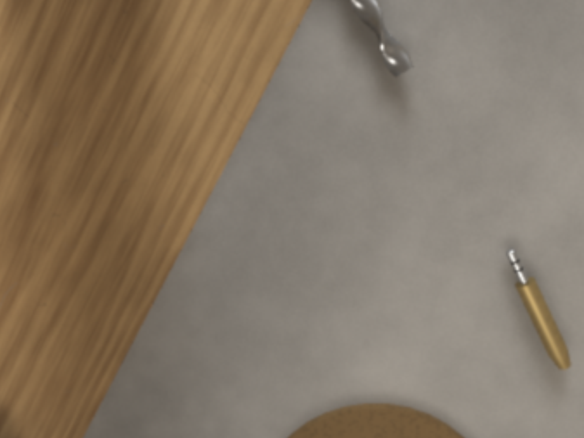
The real-world distance between pixel [167, 21] and the plug at [539, 314] is approximately 17 cm.
Pixel [198, 177] sits 24 cm from the camera.
The estimated depth of the plug at [539, 314] from the camera is 24 cm.
The distance from the camera to pixel [250, 376] is 26 cm.
From the look of it, pixel [451, 212] is 24 cm from the camera.
As the crow flies, pixel [54, 326] to pixel [508, 310] is 18 cm.
